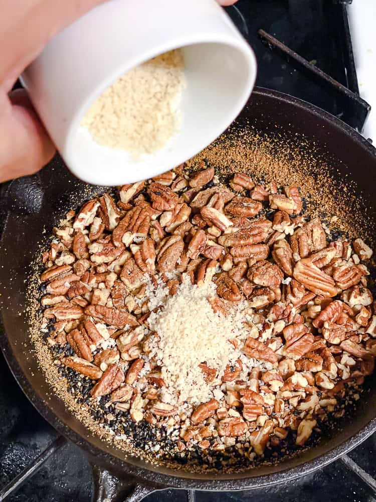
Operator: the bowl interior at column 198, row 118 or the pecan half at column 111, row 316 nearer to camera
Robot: The bowl interior.
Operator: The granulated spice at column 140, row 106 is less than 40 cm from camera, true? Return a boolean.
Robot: True
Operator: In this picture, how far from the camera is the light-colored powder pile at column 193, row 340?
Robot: Around 38.8 cm.
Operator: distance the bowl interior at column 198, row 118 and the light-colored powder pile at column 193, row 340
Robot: Around 12.9 cm.
